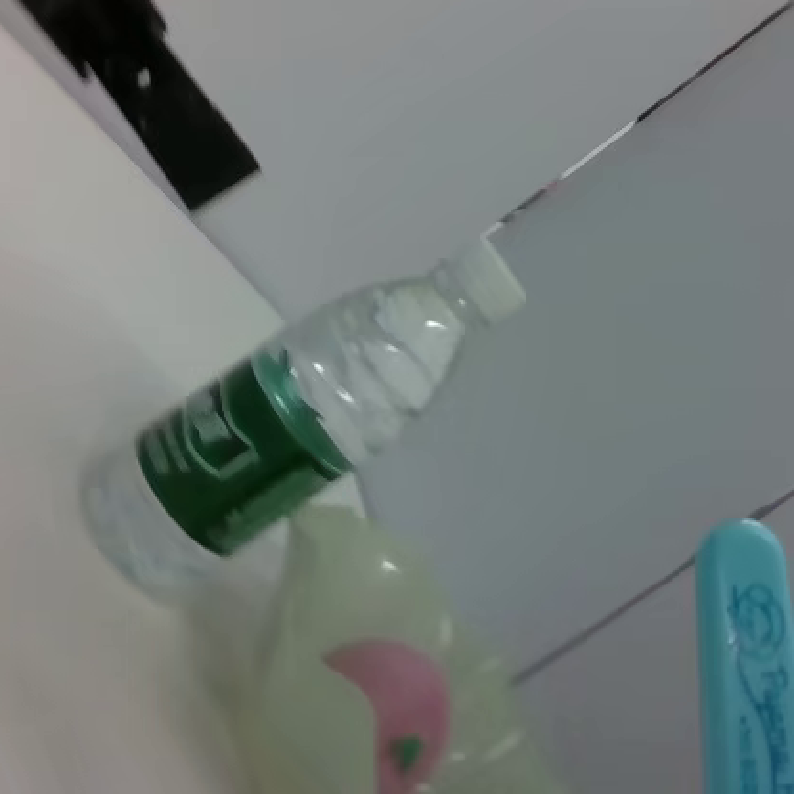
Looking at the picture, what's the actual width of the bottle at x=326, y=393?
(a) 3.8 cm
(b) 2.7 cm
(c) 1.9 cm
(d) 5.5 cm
d
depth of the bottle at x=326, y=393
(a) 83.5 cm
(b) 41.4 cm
b
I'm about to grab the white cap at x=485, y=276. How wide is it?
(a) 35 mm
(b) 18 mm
b
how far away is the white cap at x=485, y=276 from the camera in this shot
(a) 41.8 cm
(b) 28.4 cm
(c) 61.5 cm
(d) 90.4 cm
a
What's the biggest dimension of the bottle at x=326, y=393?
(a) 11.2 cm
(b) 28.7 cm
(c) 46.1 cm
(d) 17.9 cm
d
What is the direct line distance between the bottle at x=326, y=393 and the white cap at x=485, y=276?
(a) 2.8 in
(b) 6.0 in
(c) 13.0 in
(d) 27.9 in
a
